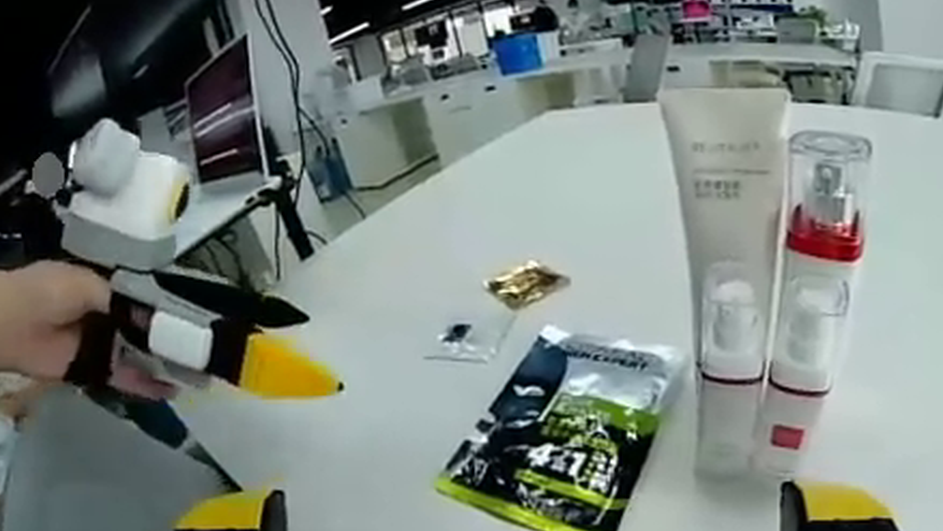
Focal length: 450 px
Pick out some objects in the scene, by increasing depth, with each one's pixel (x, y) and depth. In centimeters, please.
white squeeze tube: [733, 321], 16.3 cm
white squeeze tube: [729, 145], 18.1 cm
gold foil packet: [518, 286], 43.3 cm
black computer monitor: [224, 123], 59.6 cm
gray mesh chair: [649, 54], 189.3 cm
blue plastic box: [514, 52], 256.4 cm
gray mesh chair: [800, 31], 286.7 cm
black computer monitor: [434, 35], 501.3 cm

